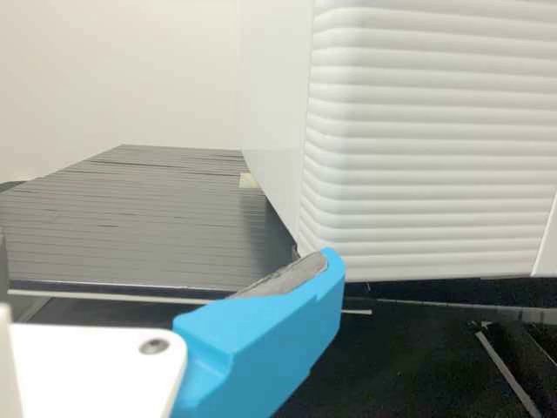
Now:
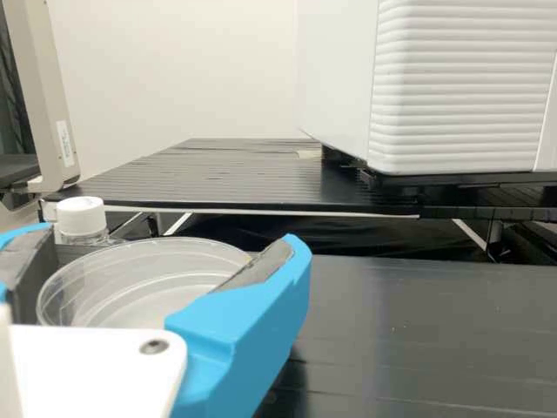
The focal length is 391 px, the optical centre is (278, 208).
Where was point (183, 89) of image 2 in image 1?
[114, 85]
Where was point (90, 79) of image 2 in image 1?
[3, 68]
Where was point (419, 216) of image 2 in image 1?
[371, 312]
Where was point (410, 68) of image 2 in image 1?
[357, 130]
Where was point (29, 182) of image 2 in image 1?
out of view
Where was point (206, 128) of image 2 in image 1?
[143, 131]
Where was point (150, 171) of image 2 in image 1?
[34, 208]
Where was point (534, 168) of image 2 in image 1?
[533, 273]
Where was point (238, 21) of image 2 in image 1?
[180, 9]
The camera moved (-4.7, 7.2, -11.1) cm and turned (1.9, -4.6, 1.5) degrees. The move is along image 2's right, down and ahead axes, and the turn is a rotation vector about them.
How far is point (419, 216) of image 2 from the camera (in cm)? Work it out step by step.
In image 1: (371, 312)
Lens distortion: small
Corrected for the turn = (371, 312) rotated by (-1.9, 4.6, -1.5) degrees = (409, 326)
Shift in y = 326 − 216 = 110 px
Pixels from centre = 326 − 208 = 118 px
Depth = (focal length × move down − pixels from centre × move ahead) / shift = (391 × 7.2 − 118 × (-11.1)) / 110 = (2815.2 − (-1309.8)) / 110 = 4125 / 110 = 37.5 cm
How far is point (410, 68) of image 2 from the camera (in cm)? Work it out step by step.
In image 1: (357, 130)
Lens distortion: small
Corrected for the turn = (357, 130) rotated by (-1.9, 4.6, -1.5) degrees = (388, 140)
Shift in y = 140 − 68 = 72 px
Pixels from centre = 140 − 208 = -68 px
Depth = (focal length × move down − pixels from centre × move ahead) / shift = (391 × 7.2 − (-68) × (-11.1)) / 72 = (2815.2 − 754.8) / 72 = 2060.4 / 72 = 28.6 cm
